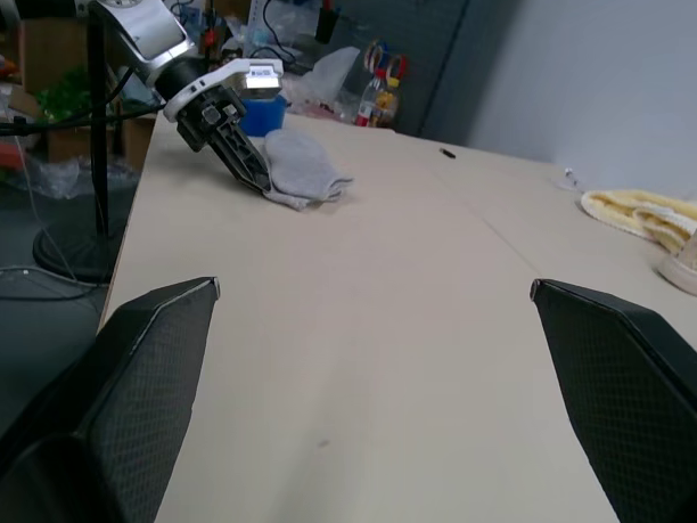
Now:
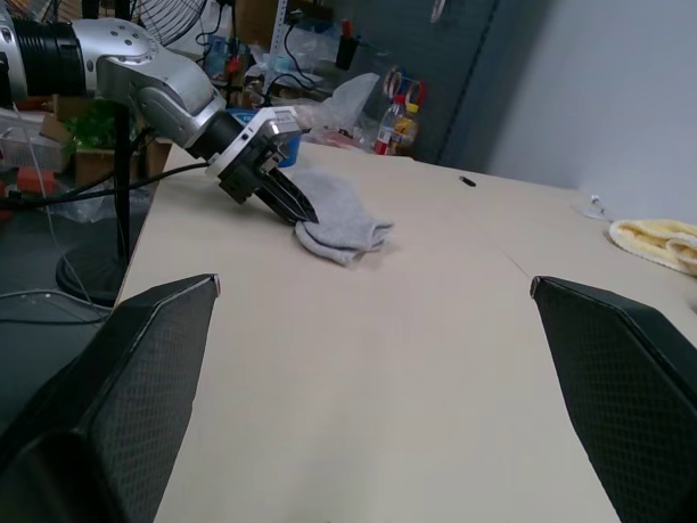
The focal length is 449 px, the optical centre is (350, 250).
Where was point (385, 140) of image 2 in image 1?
[366, 115]
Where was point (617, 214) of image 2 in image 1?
[588, 185]
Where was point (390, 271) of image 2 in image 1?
[373, 234]
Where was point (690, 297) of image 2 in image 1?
[653, 261]
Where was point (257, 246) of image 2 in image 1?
[246, 210]
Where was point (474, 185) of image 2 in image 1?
[454, 157]
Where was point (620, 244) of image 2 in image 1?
[590, 213]
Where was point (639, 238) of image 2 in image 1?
[608, 207]
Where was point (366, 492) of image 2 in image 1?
[356, 420]
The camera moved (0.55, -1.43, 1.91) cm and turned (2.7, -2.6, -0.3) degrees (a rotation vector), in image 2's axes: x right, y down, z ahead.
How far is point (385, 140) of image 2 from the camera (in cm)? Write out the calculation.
Same point in image 1: (366, 115)
Lens distortion: small
Corrected for the turn = (366, 115) rotated by (-2.7, 2.6, 0.3) degrees = (387, 138)
Parallax in x = 387 - 385 = 2 px, too small to triangulate
Depth by eye ≈ 134.4 cm
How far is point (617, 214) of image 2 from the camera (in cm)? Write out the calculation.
Same point in image 1: (588, 185)
Lens distortion: small
Corrected for the turn = (588, 185) rotated by (-2.7, 2.6, 0.3) degrees = (614, 206)
Parallax in y = 206 - 214 = -8 px, too small to triangulate
Depth by eye ≈ 80.4 cm
